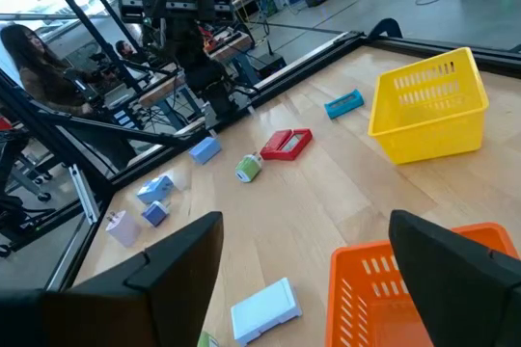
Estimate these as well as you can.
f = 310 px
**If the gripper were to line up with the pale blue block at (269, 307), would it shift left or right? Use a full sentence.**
Relative to the gripper, the pale blue block at (269, 307) is on the left.

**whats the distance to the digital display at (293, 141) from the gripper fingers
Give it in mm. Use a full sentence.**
From the end effector fingertips to the digital display at (293, 141) it is 403 mm.

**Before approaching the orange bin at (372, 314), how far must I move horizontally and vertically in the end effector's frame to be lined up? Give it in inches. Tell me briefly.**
Shift 2.4 in to the right and 5.3 in down.

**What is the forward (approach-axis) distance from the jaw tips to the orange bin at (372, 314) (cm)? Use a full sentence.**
Moving straight along its axis, the tool tip reaches the level of the orange bin at (372, 314) after 9.4 cm.

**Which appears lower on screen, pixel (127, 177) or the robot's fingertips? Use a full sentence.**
The robot's fingertips are lower in the picture.

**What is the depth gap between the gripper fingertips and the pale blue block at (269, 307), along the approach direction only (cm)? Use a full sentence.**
Looking down the gripper's axis, the fingertips are behind the pale blue block at (269, 307) by 12.0 cm.

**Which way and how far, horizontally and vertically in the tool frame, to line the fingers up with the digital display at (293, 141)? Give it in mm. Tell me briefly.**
Shift 9 mm to the right and 76 mm down.

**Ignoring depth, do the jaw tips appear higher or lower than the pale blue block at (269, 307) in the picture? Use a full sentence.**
The jaw tips are higher in the picture.

